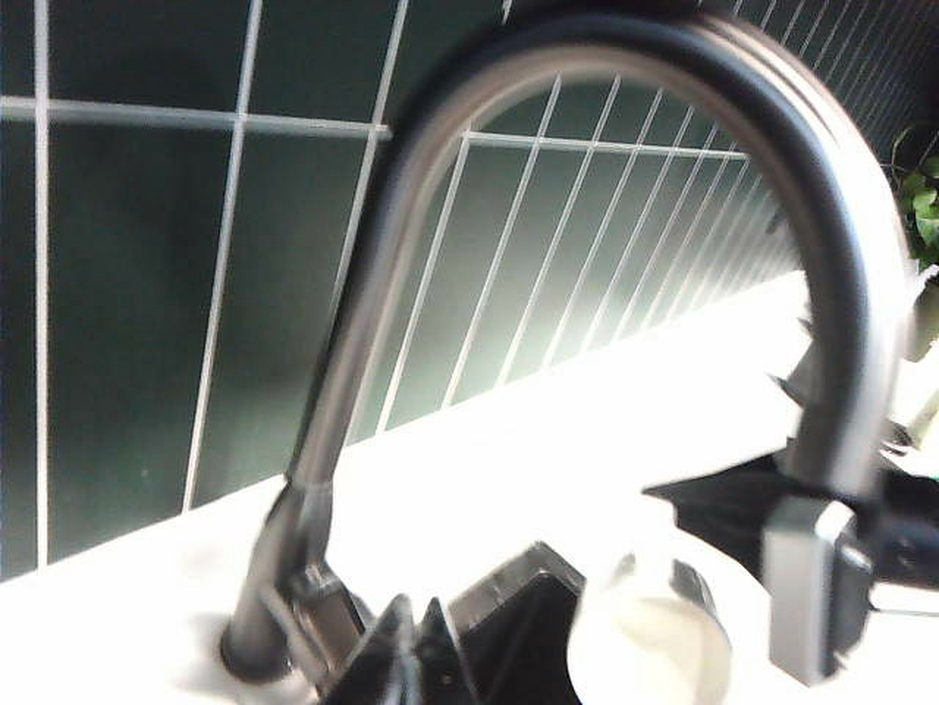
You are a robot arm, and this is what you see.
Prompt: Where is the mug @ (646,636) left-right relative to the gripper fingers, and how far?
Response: right: 9.8 cm

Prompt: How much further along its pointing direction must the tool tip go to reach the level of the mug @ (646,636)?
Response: 18.3 cm

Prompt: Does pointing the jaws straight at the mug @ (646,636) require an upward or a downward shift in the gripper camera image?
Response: down

